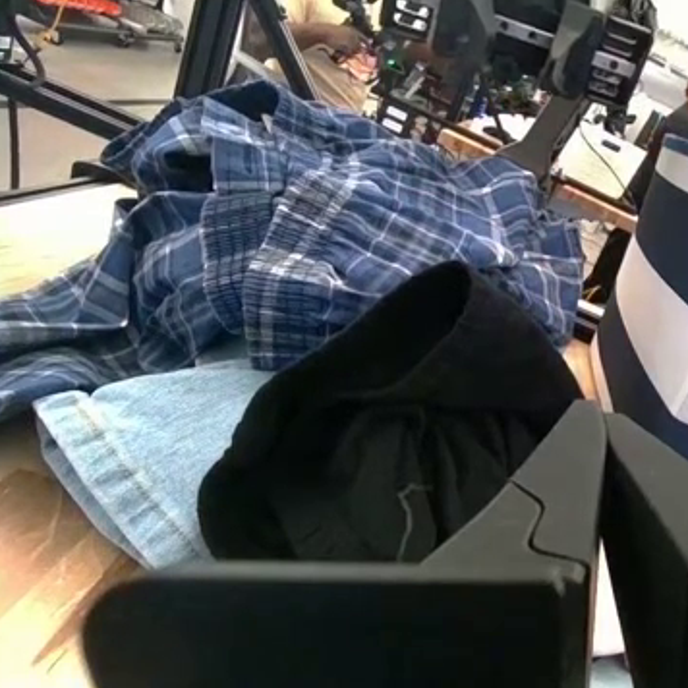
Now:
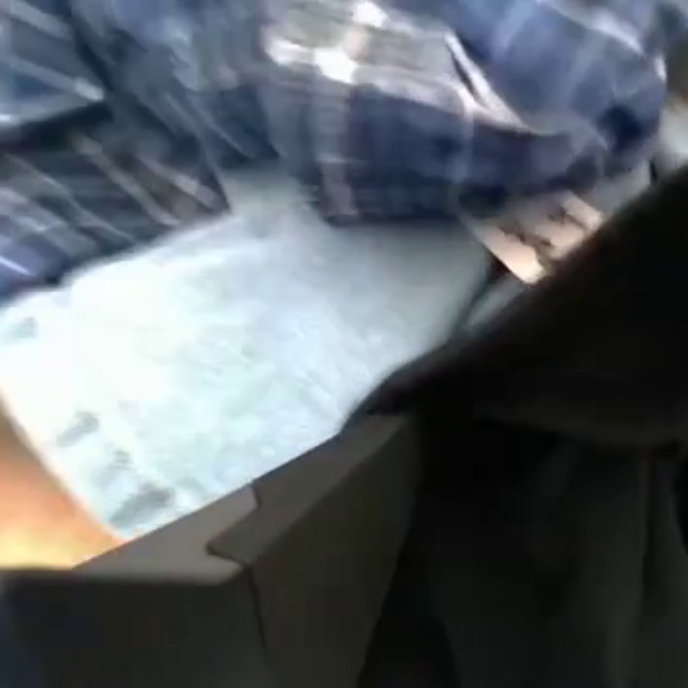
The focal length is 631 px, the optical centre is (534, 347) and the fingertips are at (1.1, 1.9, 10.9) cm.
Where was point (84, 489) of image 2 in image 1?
[81, 465]
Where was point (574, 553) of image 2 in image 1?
[355, 466]
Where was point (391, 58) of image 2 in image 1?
[301, 268]
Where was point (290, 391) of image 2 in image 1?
[217, 432]
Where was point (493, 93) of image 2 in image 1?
[343, 284]
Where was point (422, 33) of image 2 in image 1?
[316, 262]
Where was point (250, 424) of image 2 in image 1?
[189, 444]
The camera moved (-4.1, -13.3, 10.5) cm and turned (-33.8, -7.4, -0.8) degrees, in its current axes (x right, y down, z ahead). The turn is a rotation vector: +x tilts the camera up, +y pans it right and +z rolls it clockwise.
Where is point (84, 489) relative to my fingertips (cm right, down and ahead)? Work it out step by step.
Same point in image 1: (81, 465)
Lens distortion: small
Without the rotation = (81, 465) rotated by (33.8, 7.4, 0.8) degrees = (171, 76)
Parallax in y = 76 − 489 = -413 px
Pixels from centre = 76 − 347 = -271 px
Depth = (focal length × move down − pixels from centre × move ahead) / parallax = (631 × (-13.3) − (-271) × 10.5) / (-413) = (-8392.3 − (-2845.5)) / (-413) = -5546.8 / (-413) = 13.4 cm
Right of the camera ≈ -9.7 cm
Down from the camera ≈ 3.1 cm
From the fingertips = (right, down, depth) − fingertips = (-9.7, 3.1, 13.4) − (1.1, 1.9, 10.9) = (-10.8, 1.2, 2.5) cm
Would the fingertips close on that exact spot? no
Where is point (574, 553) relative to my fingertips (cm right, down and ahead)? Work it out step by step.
Same point in image 1: (355, 466)
Lens distortion: small
Without the rotation = (355, 466) rotated by (33.8, 7.4, 0.8) degrees = (435, 77)
Parallax in y = 77 − 553 = -476 px
Pixels from centre = 77 − 347 = -270 px
Depth = (focal length × move down − pixels from centre × move ahead) / parallax = (631 × (-13.3) − (-270) × 10.5) / (-476) = (-8392.3 − (-2835)) / (-476) = -5557.3 / (-476) = 11.7 cm
Right of the camera = (x − centre x) × depth / focal length = (574 − 534) × 11.7 / 631 = 0.7 cm
Down from the camera = (y − centre y) × depth / focal length = (553 − 347) × 11.7 / 631 = 3.8 cm
From the fingertips = (right, down, depth) − fingertips = (0.7, 3.8, 11.7) − (1.1, 1.9, 10.9) = (-0.4, 1.9, 0.8) cm
Would the fingertips close on that exact spot? no
